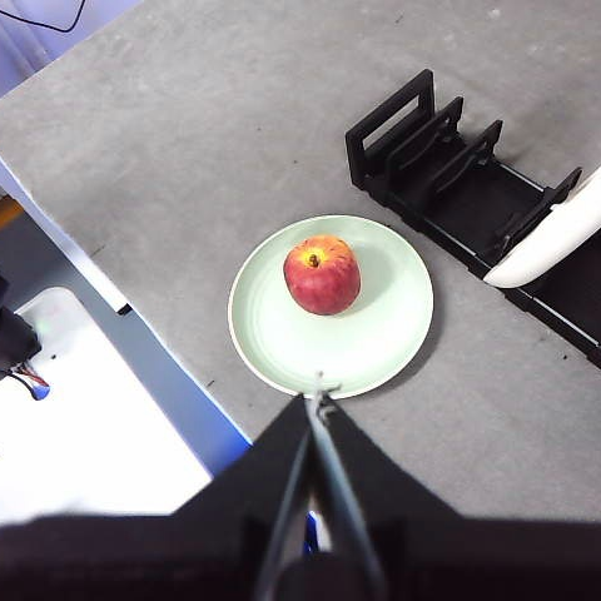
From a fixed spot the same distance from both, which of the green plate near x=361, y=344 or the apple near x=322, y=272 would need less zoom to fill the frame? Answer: the green plate
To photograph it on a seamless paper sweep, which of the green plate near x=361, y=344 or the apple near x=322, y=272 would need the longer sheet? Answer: the green plate
